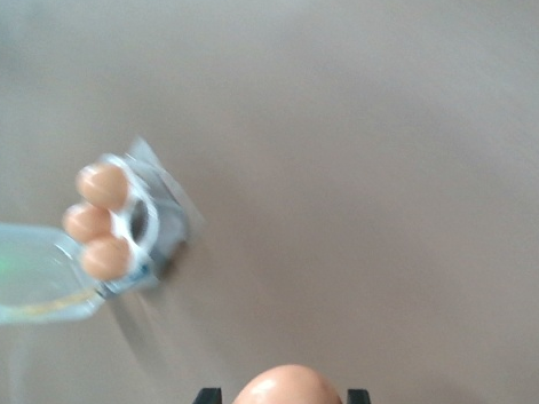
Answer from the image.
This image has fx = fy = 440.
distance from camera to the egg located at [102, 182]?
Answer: 376 mm
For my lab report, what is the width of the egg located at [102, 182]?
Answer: 44 mm
